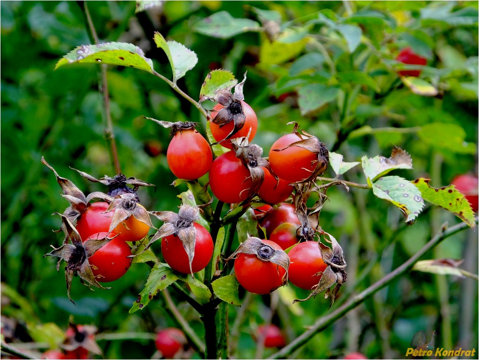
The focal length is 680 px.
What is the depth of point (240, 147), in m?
0.250
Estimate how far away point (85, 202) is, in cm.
26.2
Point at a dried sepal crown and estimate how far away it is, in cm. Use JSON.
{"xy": [77, 255], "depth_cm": 24.9}
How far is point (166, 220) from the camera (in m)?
0.253
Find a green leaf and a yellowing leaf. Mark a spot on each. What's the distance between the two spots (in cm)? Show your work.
Green leaf: at (109, 56), depth ≈ 26.6 cm
Yellowing leaf: at (447, 199), depth ≈ 27.8 cm
Offset in the image plane ≈ 14.7 cm
Depth offset = 27.8 − 26.6 = 1.2 cm
Total distance = √(offset in the image plane² + depth offset²) = √(14.7² + 1.2²) = 14.7 cm
